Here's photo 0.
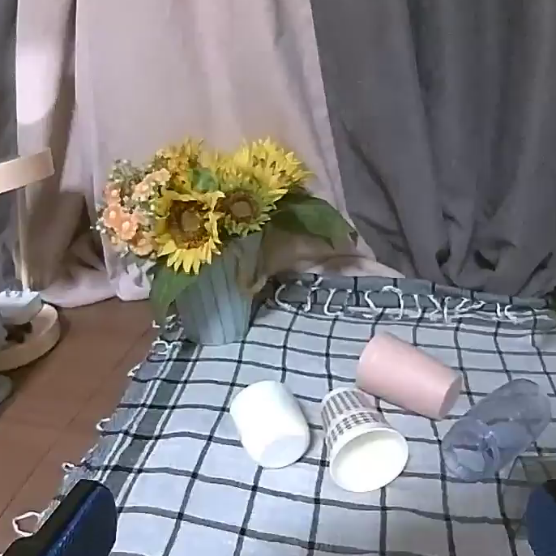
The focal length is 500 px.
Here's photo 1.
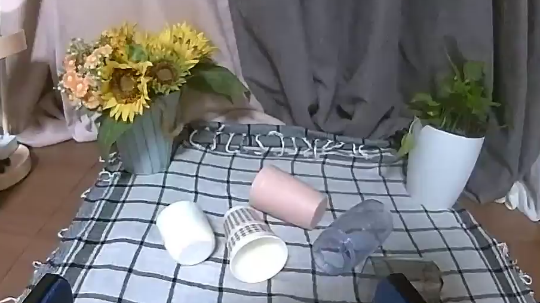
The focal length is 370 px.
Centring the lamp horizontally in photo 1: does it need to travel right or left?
Right
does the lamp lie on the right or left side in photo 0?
Left
